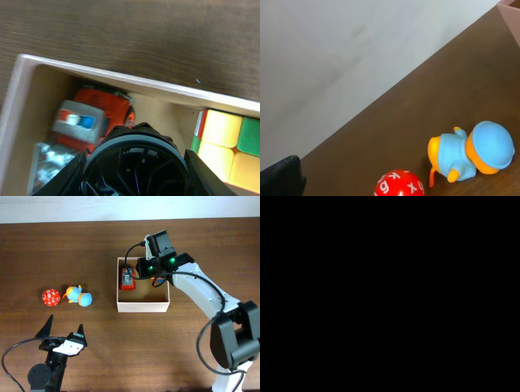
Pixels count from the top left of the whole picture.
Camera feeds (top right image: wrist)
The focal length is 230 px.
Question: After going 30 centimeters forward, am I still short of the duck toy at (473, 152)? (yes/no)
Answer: no

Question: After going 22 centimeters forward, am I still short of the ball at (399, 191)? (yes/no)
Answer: no

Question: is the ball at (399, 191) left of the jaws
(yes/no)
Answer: yes

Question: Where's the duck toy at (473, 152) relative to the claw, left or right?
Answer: right

